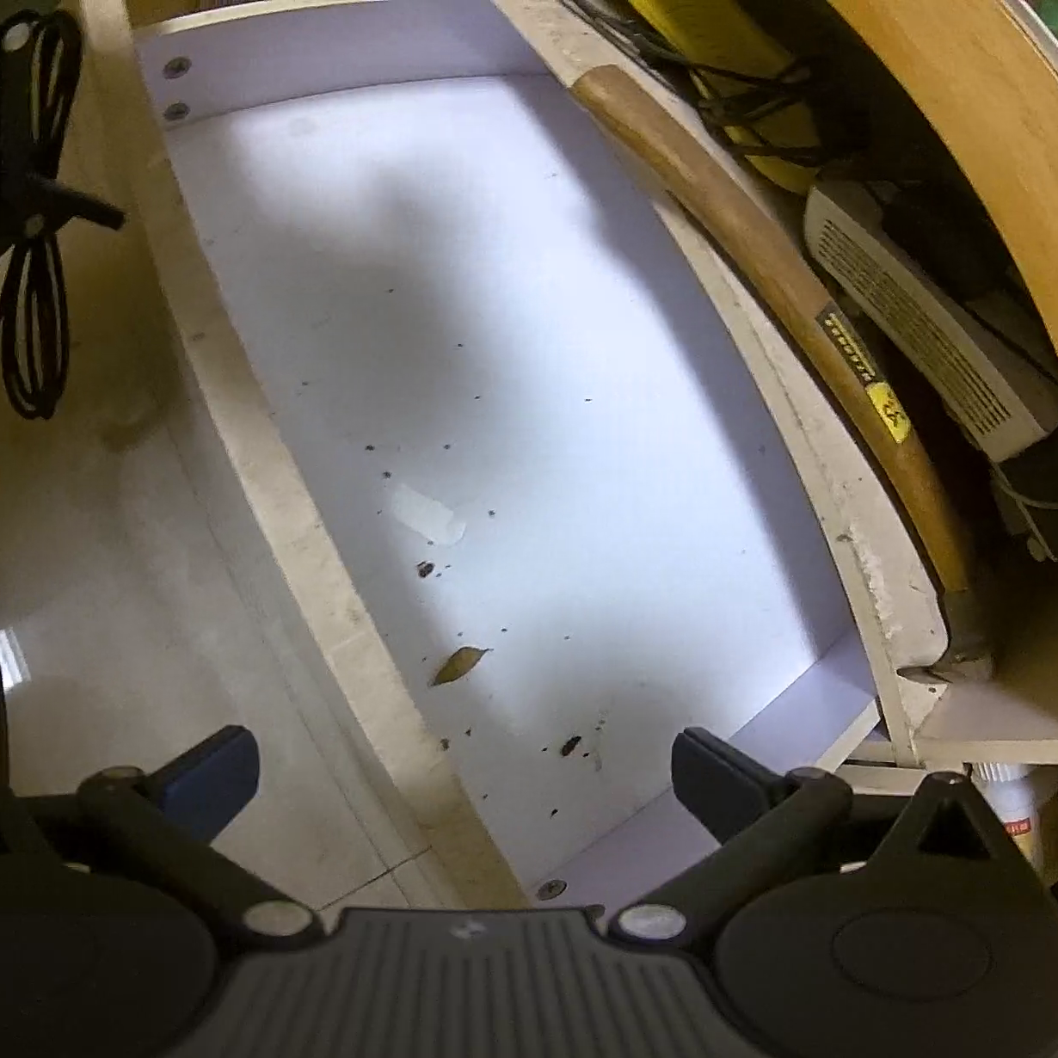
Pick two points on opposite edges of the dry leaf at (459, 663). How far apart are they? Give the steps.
Actual size ≈ 2.2 cm
Opposite edges: (437, 686), (476, 647)
Size in the image = √((476 - 437)² + (686 - 647)²) = 55 px
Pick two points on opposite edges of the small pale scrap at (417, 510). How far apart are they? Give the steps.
Actual size ≈ 3.5 cm
Opposite edges: (388, 491), (459, 539)
Size in the image = √((459 - 388)² + (539 - 491)²) = 86 px
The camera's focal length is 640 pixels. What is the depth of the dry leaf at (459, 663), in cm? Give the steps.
Depth = focal length · actual size / size in the image = 640 · 2.2 / 55 = 25.6 cm
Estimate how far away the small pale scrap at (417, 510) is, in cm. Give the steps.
Depth = focal length · actual size / size in the image = 640 · 3.5 / 86 = 26.0 cm
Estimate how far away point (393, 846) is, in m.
0.330
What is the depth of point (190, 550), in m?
0.315
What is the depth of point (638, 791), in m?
0.273
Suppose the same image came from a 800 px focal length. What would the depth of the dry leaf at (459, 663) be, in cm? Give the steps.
Depth = focal length · actual size / size in the image = 800 · 2.2 / 55 = 32.0 cm
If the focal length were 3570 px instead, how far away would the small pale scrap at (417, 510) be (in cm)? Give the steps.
Depth = focal length · actual size / size in the image = 3570 · 3.5 / 86 = 145.3 cm
